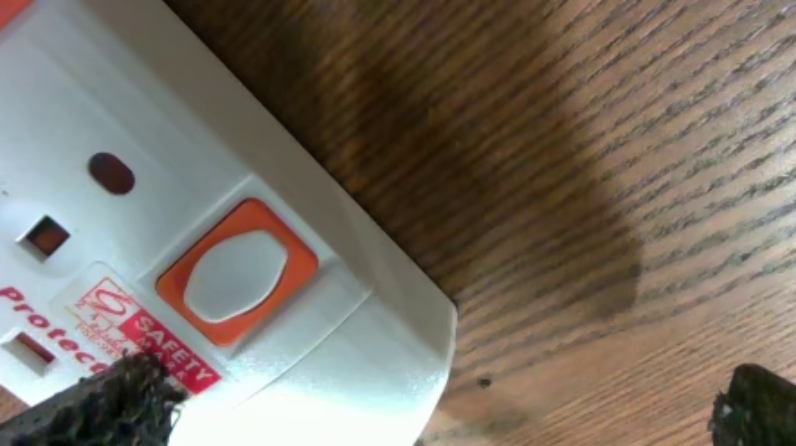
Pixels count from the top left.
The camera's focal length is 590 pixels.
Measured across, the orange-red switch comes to 2.2 centimeters.
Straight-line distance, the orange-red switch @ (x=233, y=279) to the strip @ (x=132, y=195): 1.9 centimeters.
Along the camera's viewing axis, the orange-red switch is 9.0 centimeters out.
